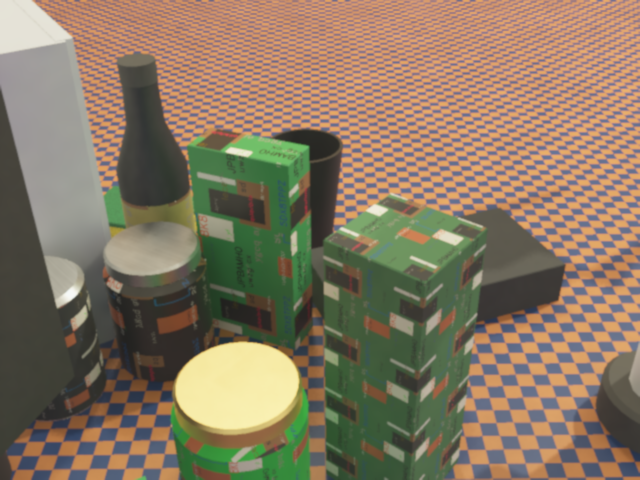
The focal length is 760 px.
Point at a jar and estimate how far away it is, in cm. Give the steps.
Position in the image: (241, 416)
Endpoints: (171, 411), (308, 411)
Size in pixels = 308 − 171 = 137 px
True size ≈ 7.8 cm
Depth = focal length × true size / size in pixels = 760 × 7.8 / 137 = 43.3 cm
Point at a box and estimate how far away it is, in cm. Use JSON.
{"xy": [255, 233], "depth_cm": 60.4}
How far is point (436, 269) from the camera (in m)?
0.408
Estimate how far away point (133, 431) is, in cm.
58.0
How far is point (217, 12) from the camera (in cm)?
147.9
